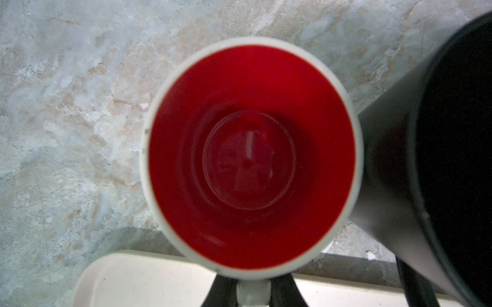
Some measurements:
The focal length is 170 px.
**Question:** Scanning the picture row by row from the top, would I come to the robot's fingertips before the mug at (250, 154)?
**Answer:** No.

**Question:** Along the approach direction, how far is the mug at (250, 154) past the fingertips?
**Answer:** Around 5.5cm to go.

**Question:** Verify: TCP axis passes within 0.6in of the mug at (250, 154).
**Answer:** No.

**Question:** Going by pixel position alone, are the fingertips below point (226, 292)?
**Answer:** No.

